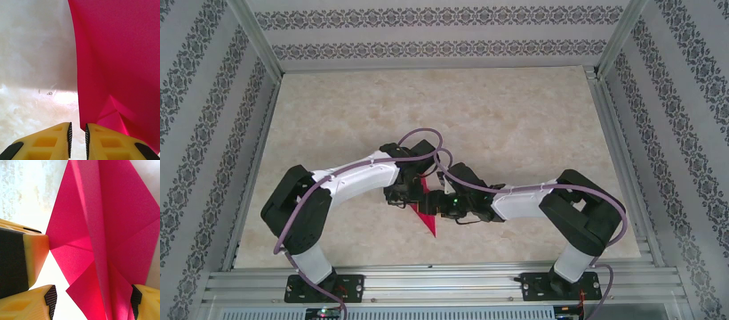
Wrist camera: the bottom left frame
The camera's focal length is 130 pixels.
Q: Determine whether the gripper is lined up with the paper located at (119, 216) to a tolerance of 2.9 cm.
A: Nope
Q: Compute the distance along the gripper's forward axis from the finger tips to the paper located at (119, 216).
A: Approximately 2.2 cm.
